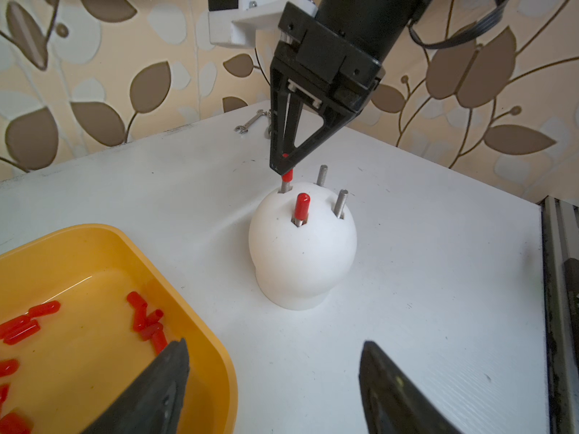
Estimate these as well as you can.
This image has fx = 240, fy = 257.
What forward distance along the gripper's pointing direction separates the fingertips from the loose sleeves? Tell me briefly. Answer: Close to 9.5 cm.
How much more forward travel do the fingers need to be level with the white dome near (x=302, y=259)? Tell me briefly. Answer: 12.3 cm forward.
Please estimate how far the yellow tray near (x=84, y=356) lies ahead of the gripper tips along its pointing axis. Tell me briefly. Answer: 8.1 cm ahead.
how much sideways and how much vertical for the gripper to target the yellow tray
Answer in a sentence. Answer: Jog 17.4 cm left and 12.0 cm down.
Is the white dome on the gripper's line, within 3 cm? Yes or no? Answer: no
How far do I need to slide sideways to line up with the loose sleeves? Tell me briefly. Answer: 24.0 cm left, roughly.
